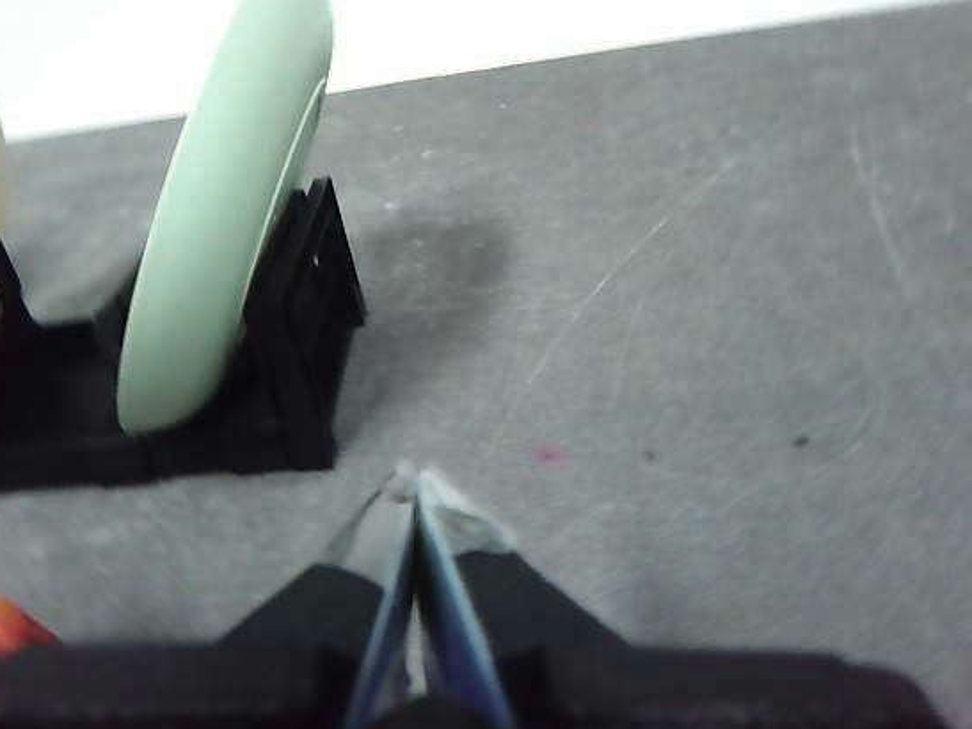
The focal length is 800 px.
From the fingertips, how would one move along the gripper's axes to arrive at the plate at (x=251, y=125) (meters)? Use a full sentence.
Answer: Reaching the plate at (x=251, y=125) means the fingers travel 0.050 metres left, 0.044 metres up and 0.136 metres forward.
